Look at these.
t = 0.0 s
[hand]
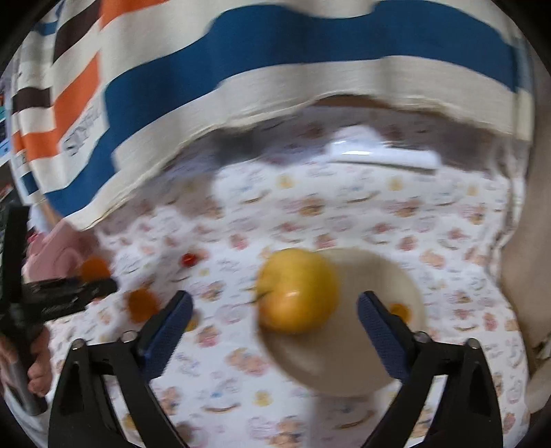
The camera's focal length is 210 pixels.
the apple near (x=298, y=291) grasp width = 3 in
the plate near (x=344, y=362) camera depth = 7 in
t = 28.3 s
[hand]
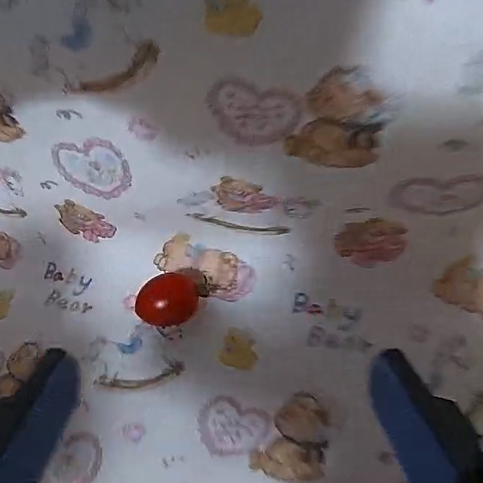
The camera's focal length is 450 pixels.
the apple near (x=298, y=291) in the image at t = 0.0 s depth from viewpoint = 7 in
